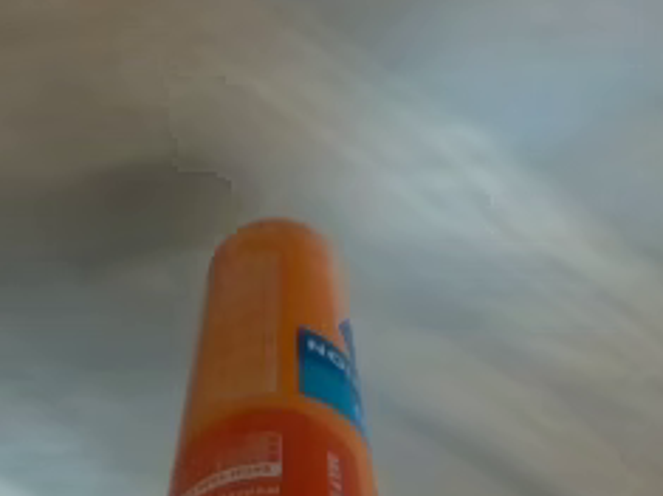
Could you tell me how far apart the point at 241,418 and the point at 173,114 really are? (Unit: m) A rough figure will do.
0.16 m
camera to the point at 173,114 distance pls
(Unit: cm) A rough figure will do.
25 cm
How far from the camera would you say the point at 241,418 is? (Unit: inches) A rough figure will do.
4 in
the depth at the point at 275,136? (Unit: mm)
254 mm
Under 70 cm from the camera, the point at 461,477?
Yes
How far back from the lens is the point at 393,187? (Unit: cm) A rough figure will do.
26 cm
